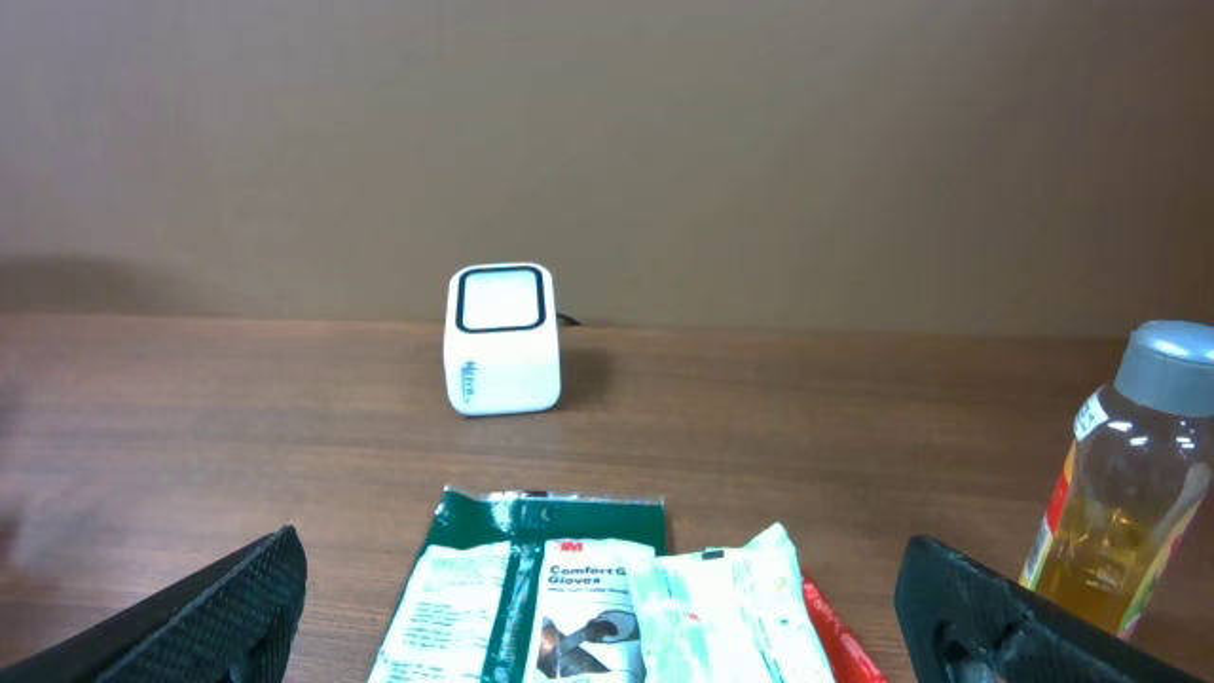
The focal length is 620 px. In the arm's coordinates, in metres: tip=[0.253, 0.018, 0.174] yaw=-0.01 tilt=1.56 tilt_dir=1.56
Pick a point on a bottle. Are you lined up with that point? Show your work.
Bottle: at (1131, 484)
Spot straight below the gripper: below the image
Gap right in the image ≈ 0.199 m
Gap up in the image ≈ 0.115 m
Image right, in the arm's axes = (cos(yaw), sin(yaw)) = (cos(-0.01), sin(-0.01)) = (1.000, -0.010)
Image up, in the arm's axes = (-sin(yaw), cos(yaw)) = (0.010, 1.000)
Move = gap right * image right + gap up * image up = 0.199 * (1.000, -0.010) + 0.115 * (0.010, 1.000) = (0.200, 0.113) m
New position = tip + move = (0.253, 0.018) + (0.200, 0.113) = (0.453, 0.131) m
Length of the move = sqrt(0.200^2 + 0.113^2) = 0.230 m
Lined up (within 0.02 m)? 0.230 >= 0.02, so no
